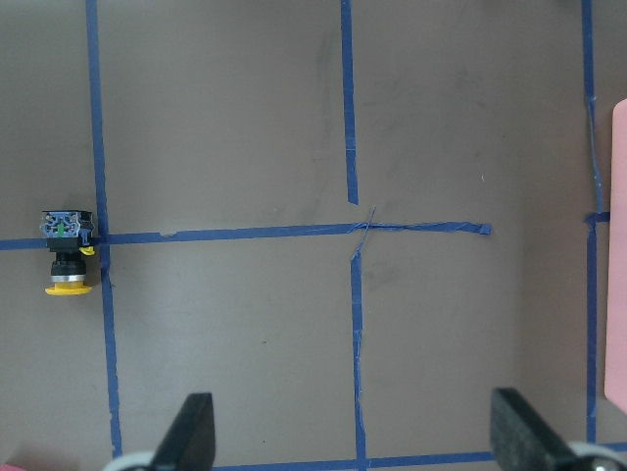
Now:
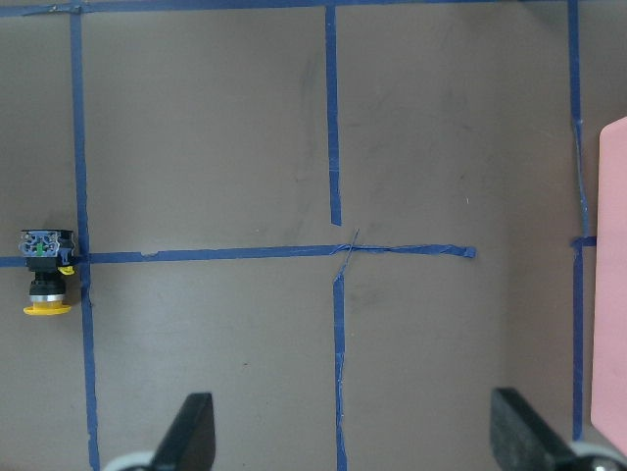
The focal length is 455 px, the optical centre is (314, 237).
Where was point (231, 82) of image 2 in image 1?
[247, 62]
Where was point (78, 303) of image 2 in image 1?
[99, 284]
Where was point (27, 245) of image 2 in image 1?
[48, 226]
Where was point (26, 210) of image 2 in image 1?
[45, 192]
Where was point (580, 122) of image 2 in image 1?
[593, 98]
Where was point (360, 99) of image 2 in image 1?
[375, 78]
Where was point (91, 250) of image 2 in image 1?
[110, 231]
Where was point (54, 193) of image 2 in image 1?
[72, 175]
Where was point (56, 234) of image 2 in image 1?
[76, 214]
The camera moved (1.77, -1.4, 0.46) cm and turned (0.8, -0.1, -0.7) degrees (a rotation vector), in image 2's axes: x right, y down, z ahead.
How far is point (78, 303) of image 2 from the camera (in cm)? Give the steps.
In image 1: (99, 284)
Lens distortion: small
Without the rotation = (99, 284) rotated by (-0.8, 0.1, 0.7) degrees = (99, 288)
Parallax in x = 99 − 78 = 21 px
Pixels from centre = 99 − 314 = -215 px
Depth = (focal length × move right − pixels from centre × move ahead) ÷ parallax = (455 × 1.77 − (-215) × 0.46) ÷ 21 = (805.35 − (-98.9)) ÷ 21 = 904.25 ÷ 21 = 43.1 cm
